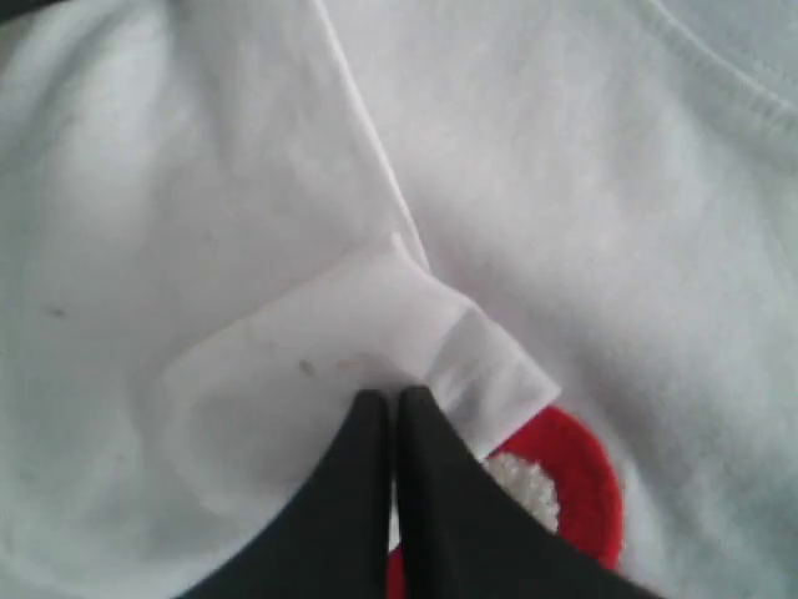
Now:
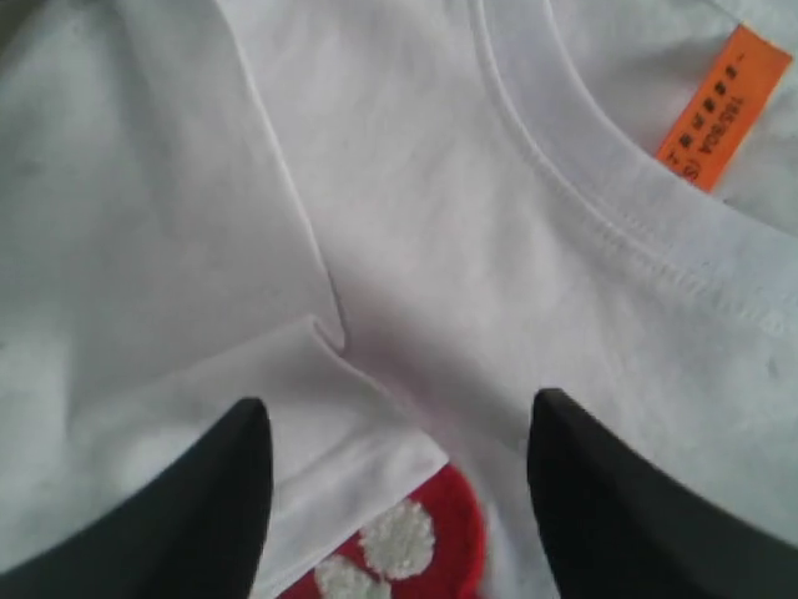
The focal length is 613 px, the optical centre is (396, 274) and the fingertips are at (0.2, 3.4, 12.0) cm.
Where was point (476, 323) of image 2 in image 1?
[593, 247]
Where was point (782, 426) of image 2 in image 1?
out of view
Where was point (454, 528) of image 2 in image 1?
[582, 492]
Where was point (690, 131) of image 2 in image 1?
out of view
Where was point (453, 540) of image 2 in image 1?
[582, 508]
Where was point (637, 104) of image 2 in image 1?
out of view
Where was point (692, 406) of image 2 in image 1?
out of view
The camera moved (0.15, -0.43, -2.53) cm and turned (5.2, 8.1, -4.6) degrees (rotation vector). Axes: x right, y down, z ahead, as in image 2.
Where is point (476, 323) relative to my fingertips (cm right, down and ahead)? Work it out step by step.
Same point in image 1: (593, 247)
Lens distortion: small
Corrected for the turn = (593, 247) rotated by (-5.2, -8.1, 4.6) degrees = (500, 315)
Parallax in x = 500 - 476 = 24 px
Pixels from centre = 500 - 396 = 104 px
Depth = (focal length · move right - pixels from centre · move ahead) / parallax = (613 · 0.15 - 104 · (-2.53)) / 24 = (91.95 - (-263.12)) / 24 = 355.07 / 24 = 14.8 cm
Right of the camera = (x - centre x) · depth / focal length = (476 - 396) · 14.8 / 613 = 1.9 cm
Down from the camera = (y - centre y) · depth / focal length = (323 - 274) · 14.8 / 613 = 1.2 cm
From the fingertips = (right, down, depth) - fingertips = (1.9, 1.2, 14.8) - (0.2, 3.4, 12.0) = (1.7, -2.2, 2.8) cm
Between the fingers? no
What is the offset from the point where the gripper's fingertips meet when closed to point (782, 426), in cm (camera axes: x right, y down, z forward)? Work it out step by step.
Same point in image 1: out of view, so can't triangulate
Estimated depth ≈ 13.1 cm
Right of the camera ≈ 8.1 cm
Down from the camera ≈ 3.2 cm
From the fingertips = (right, down, depth) - fingertips = (8.1, 3.2, 13.1) - (0.2, 3.4, 12.0) = (7.9, -0.2, 1.1) cm
Between the fingers? no
